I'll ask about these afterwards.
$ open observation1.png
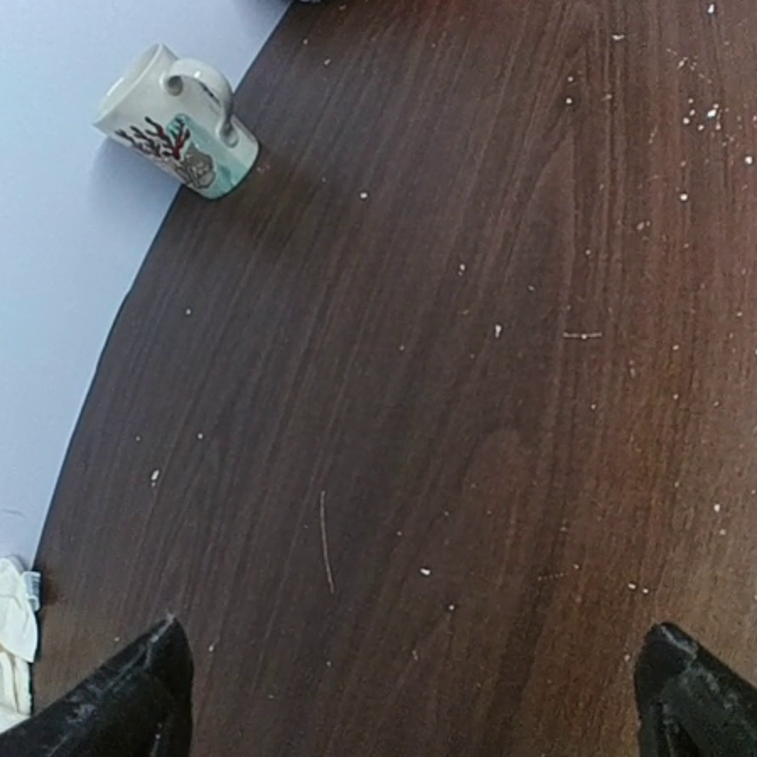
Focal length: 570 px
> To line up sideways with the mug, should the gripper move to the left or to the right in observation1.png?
left
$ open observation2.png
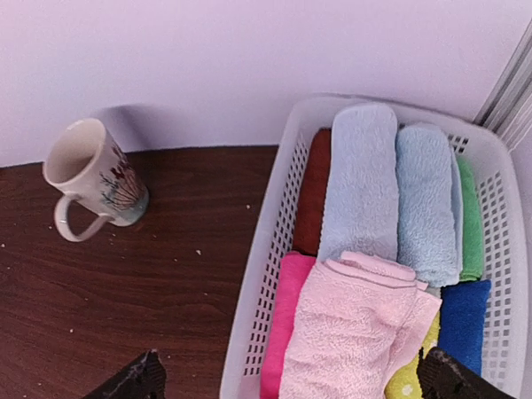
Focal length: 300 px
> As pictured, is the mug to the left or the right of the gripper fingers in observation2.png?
left
